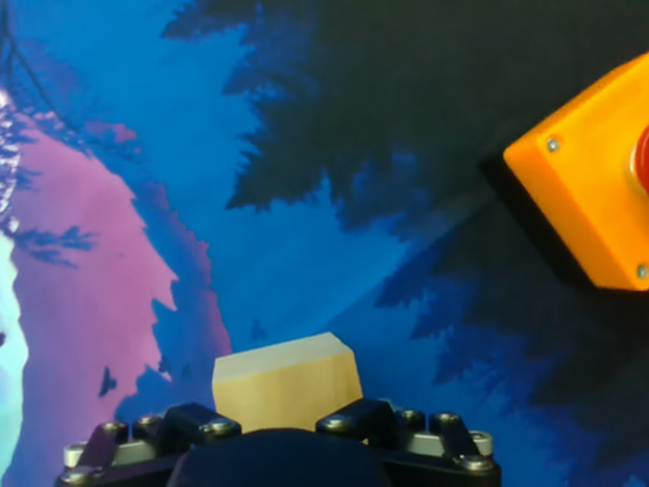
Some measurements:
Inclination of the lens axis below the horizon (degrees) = 82
